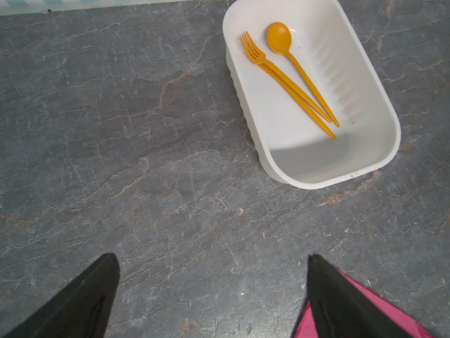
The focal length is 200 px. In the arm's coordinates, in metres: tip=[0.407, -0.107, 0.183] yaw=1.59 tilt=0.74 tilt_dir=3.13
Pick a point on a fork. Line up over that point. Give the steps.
Fork: pixel (256, 56)
Spot straight below the gripper: (204, 233)
Gap right in the picture ≈ 0.080 m
Gap up in the picture ≈ 0.243 m
Picture right, in the arm's axes = (cos(yaw), sin(yaw)) = (cos(1.59), sin(1.59)) = (-0.019, 1.000)
Picture up, in the arm's axes = (-sin(yaw), cos(yaw)) = (-1.000, -0.019)
Move = gap right × picture right + gap up × picture up = 0.080 × (-0.019, 1.000) + 0.243 × (-1.000, -0.019) = (-0.245, 0.075) m
Target = tip + move = (0.407, -0.107) + (-0.245, 0.075) = (0.162, -0.032) m
Length of the move = √((-0.245)² + 0.075²) = 0.256 m
Lined up to begin with (within 0.02 m)? 0.256 ≥ 0.02, so no
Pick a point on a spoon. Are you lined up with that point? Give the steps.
Spoon: pixel (278, 32)
Spot straight below the gripper: (204, 233)
Gap right in the picture ≈ 0.112 m
Gap up in the picture ≈ 0.273 m
Picture right, in the arm's axes = (cos(yaw), sin(yaw)) = (cos(1.59), sin(1.59)) = (-0.019, 1.000)
Picture up, in the arm's axes = (-sin(yaw), cos(yaw)) = (-1.000, -0.019)
Move = gap right × picture right + gap up × picture up = 0.112 × (-0.019, 1.000) + 0.273 × (-1.000, -0.019) = (-0.275, 0.107) m
Target = tip + move = (0.407, -0.107) + (-0.275, 0.107) = (0.132, 0.000) m
Length of the move = √((-0.275)² + 0.107²) = 0.295 m
Lined up (within 0.02 m)? 0.295 ≥ 0.02, so no
